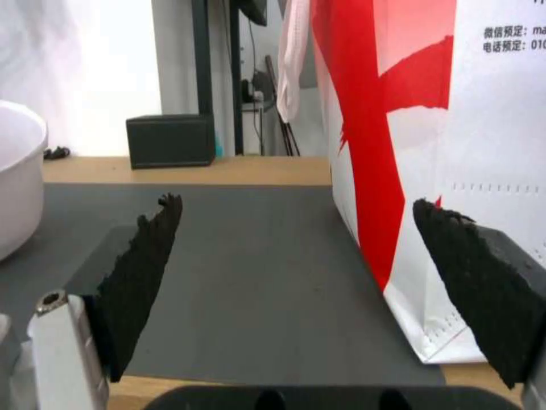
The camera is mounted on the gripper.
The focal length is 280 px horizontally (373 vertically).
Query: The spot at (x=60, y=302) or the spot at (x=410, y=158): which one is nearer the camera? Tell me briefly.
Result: The spot at (x=60, y=302), I think.
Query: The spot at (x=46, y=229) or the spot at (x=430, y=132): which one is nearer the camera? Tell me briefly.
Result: The spot at (x=430, y=132), I think.
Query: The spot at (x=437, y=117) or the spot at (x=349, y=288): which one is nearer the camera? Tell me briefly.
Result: The spot at (x=437, y=117), I think.
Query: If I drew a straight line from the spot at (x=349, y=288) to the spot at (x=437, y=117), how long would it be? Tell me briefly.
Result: They're about 17.2 cm apart.
